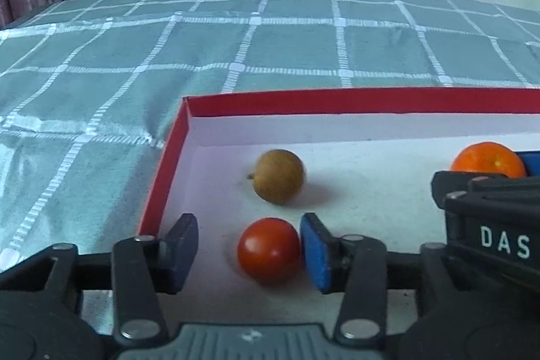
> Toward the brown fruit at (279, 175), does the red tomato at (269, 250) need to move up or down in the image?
up
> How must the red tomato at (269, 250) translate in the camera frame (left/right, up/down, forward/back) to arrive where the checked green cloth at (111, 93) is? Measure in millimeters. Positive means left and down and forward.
+121, -78, +146
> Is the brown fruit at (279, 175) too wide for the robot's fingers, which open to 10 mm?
yep
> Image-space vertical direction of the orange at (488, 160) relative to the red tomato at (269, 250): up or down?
up
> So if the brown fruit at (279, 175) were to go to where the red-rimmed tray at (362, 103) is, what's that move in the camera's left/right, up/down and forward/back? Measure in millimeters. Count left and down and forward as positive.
-52, -37, +37
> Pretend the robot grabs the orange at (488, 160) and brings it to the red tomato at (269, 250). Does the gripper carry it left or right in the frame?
left
